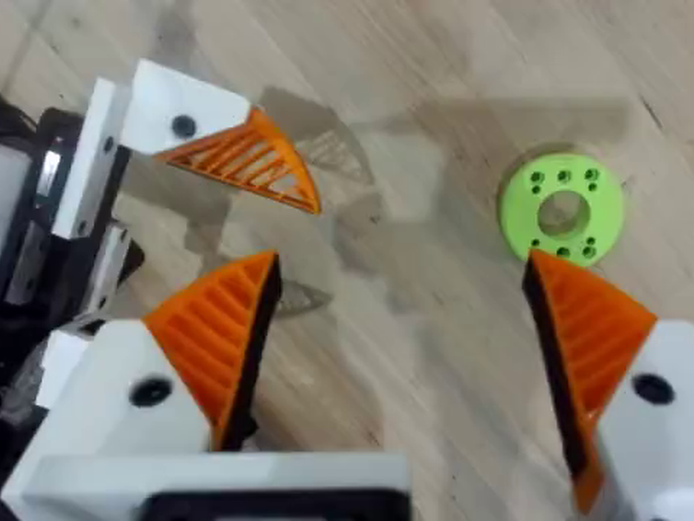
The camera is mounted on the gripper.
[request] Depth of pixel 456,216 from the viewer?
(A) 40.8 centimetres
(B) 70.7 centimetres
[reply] (A) 40.8 centimetres
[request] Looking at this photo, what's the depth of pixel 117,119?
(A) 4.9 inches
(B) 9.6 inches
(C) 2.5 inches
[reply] (B) 9.6 inches
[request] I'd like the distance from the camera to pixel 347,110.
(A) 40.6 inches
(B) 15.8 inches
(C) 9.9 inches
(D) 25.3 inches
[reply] (B) 15.8 inches
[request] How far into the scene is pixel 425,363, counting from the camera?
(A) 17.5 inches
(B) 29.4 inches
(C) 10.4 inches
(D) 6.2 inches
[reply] (A) 17.5 inches
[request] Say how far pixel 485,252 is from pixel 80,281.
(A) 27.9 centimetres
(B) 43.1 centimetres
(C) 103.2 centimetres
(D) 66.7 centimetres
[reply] (A) 27.9 centimetres
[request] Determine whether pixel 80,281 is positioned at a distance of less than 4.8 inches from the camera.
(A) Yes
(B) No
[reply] (B) No
